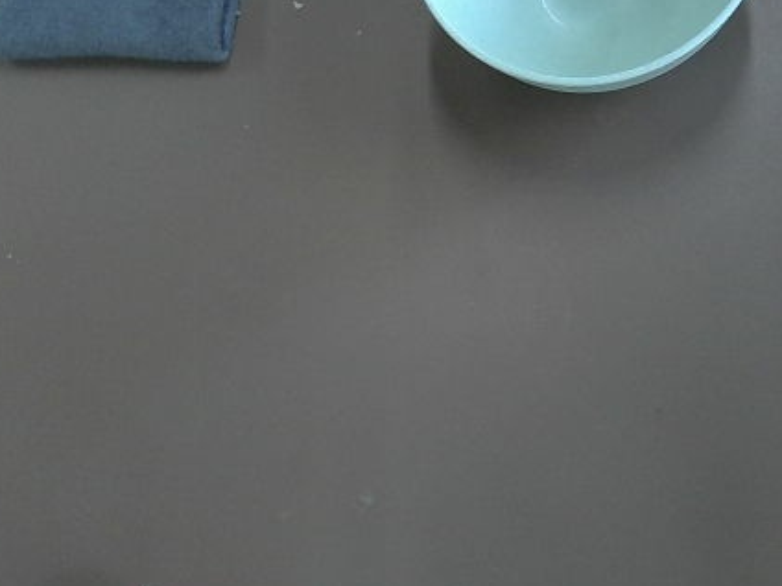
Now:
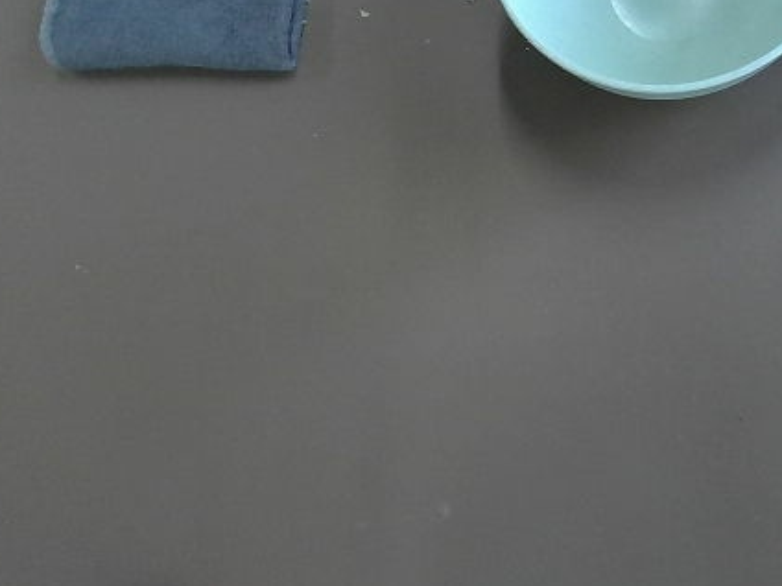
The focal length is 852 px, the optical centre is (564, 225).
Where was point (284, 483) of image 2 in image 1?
[211, 473]
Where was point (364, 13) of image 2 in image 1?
[297, 4]
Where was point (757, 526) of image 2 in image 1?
[674, 517]
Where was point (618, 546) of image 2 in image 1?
[538, 536]
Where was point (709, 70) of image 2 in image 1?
[631, 64]
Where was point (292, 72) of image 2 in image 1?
[224, 63]
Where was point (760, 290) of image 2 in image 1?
[682, 283]
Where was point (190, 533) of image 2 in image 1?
[117, 522]
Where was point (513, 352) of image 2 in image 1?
[438, 344]
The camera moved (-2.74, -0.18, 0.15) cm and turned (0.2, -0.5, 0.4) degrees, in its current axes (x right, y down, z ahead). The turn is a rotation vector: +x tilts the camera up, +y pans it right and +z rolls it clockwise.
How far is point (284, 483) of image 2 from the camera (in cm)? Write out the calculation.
Same point in image 1: (211, 473)
Lens distortion: small
With the camera's turn undone = (211, 473) rotated by (-0.2, 0.5, -0.4) degrees = (221, 478)
Parallax in x = 221 - 284 = -63 px
Pixels from centre = 221 - 564 = -343 px
Depth = (focal length * move right - pixels from centre * move ahead) / parallax = (852 * (-2.74) - (-343) * 0.15) / (-63) = (-2334.48 - (-51.45)) / (-63) = -2283.03 / (-63) = 36.2 cm
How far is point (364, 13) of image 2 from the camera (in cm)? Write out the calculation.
Same point in image 1: (297, 4)
Lens distortion: small
With the camera's turn undone = (297, 4) rotated by (-0.2, 0.5, -0.4) degrees = (304, 10)
Parallax in x = 304 - 364 = -60 px
Pixels from centre = 304 - 564 = -260 px
Depth = (focal length * move right - pixels from centre * move ahead) / parallax = (852 * (-2.74) - (-260) * 0.15) / (-60) = (-2334.48 - (-39)) / (-60) = -2295.48 / (-60) = 38.3 cm
